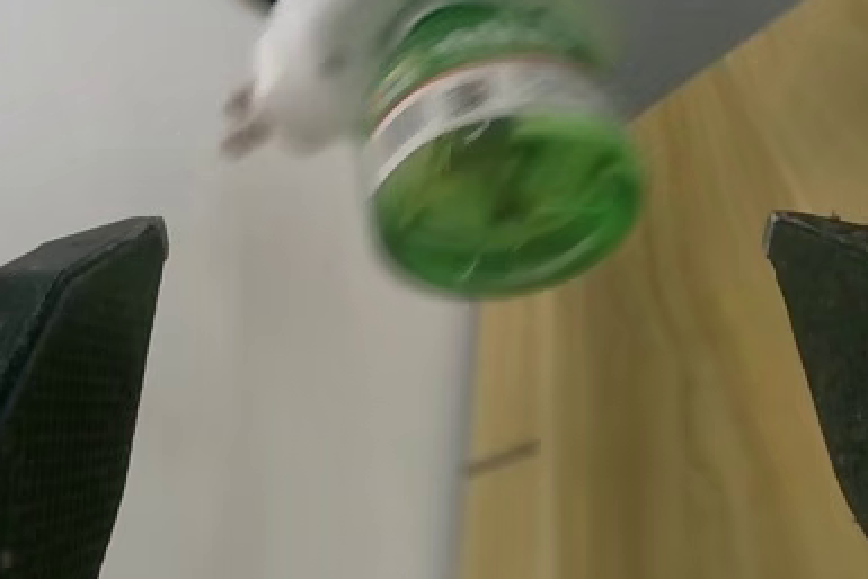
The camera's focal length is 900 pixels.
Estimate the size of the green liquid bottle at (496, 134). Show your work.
Physical size ≈ 4.6 cm
Endpoints: (474, 3), (524, 291)
Size in pixels = √((524 − 474)² + (291 − 3)²) = 292 px
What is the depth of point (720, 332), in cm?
37.3
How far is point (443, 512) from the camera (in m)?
0.42
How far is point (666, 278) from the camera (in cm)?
43.5
